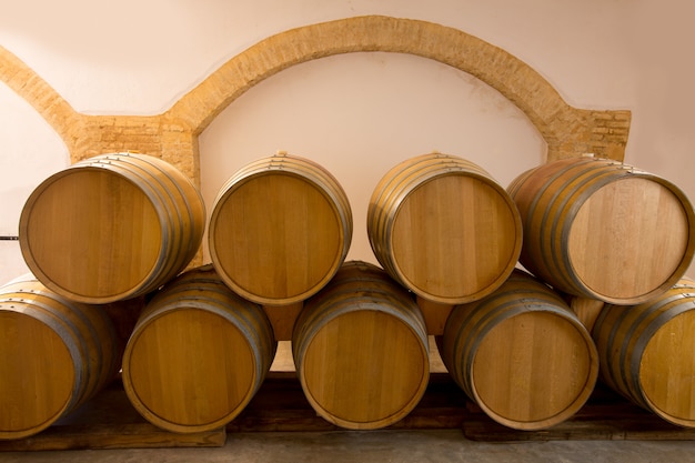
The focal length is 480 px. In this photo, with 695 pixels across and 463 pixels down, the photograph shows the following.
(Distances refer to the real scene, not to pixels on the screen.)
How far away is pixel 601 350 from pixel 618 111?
3.17 m

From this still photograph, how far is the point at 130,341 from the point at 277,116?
3.03 m

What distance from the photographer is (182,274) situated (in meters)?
2.57

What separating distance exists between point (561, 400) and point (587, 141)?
323cm

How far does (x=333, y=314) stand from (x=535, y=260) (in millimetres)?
1093

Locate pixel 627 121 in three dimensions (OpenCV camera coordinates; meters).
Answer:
(2.77, -1.09, 4.75)

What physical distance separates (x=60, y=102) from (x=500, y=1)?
4.31m

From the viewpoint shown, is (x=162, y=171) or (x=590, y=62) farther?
(x=590, y=62)

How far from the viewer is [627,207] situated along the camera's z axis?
7.13 ft

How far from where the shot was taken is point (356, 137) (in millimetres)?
4762

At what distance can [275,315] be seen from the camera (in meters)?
2.60

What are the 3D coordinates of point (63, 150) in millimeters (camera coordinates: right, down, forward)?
(-2742, -783, 4645)

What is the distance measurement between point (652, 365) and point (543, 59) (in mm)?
3352

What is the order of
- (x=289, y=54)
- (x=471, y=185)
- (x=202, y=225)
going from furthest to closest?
(x=289, y=54)
(x=202, y=225)
(x=471, y=185)

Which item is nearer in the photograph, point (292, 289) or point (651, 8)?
point (292, 289)

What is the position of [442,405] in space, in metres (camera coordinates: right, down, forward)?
(0.52, 0.95, 2.62)

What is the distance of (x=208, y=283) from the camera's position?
7.90ft

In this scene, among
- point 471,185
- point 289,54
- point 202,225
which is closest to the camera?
point 471,185

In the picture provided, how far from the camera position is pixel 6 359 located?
7.11 feet

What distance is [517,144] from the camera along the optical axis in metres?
4.88

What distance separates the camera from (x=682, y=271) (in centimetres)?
220

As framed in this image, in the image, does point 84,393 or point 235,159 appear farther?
point 235,159

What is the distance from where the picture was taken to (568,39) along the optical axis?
4680 mm
